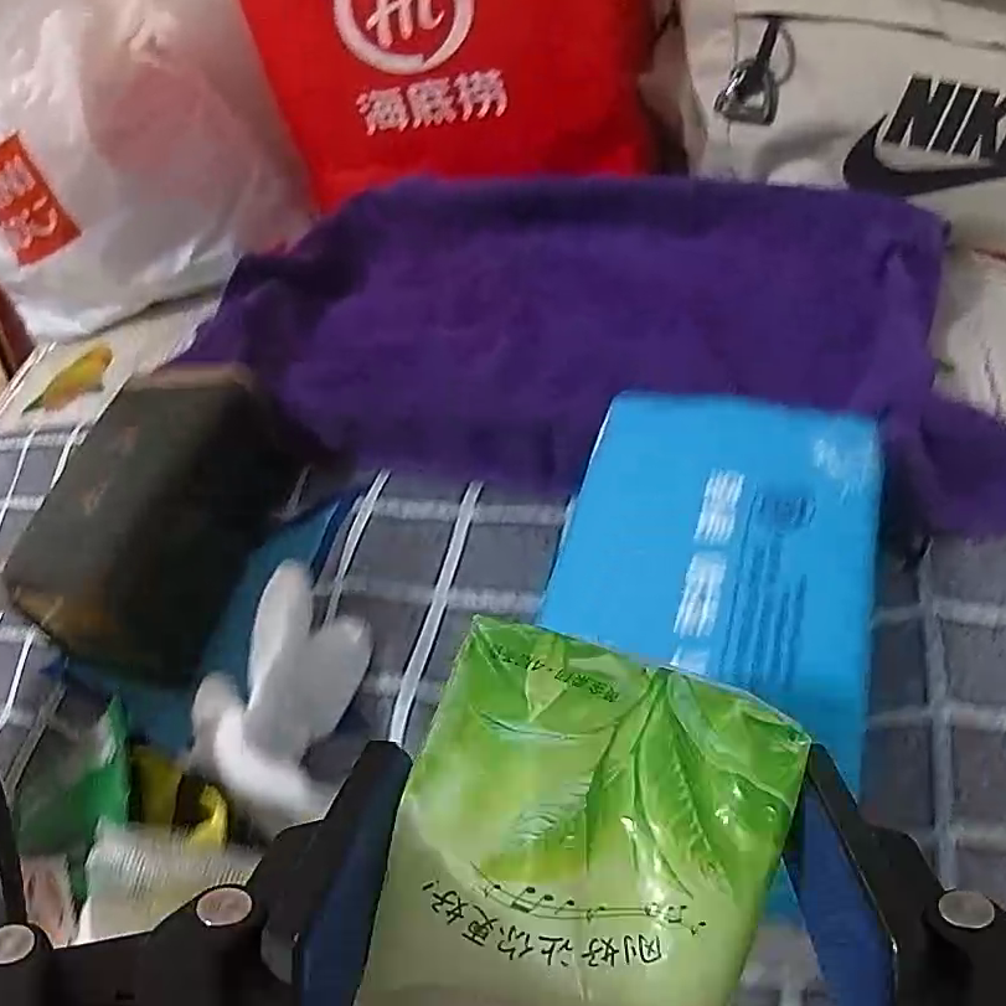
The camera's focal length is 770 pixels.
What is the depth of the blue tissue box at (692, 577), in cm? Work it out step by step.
Real size ~ 8.6 cm
Endpoints: (556, 557), (874, 605)
Size in the image = sqrt((874 - 556)**2 + (605 - 557)**2) = 322 px
Distance from the camera = focal length * real size / size in the image = 770 * 8.6 / 322 = 20.6 cm
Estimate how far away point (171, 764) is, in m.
0.200
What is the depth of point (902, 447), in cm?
24.0
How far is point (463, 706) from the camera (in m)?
0.107
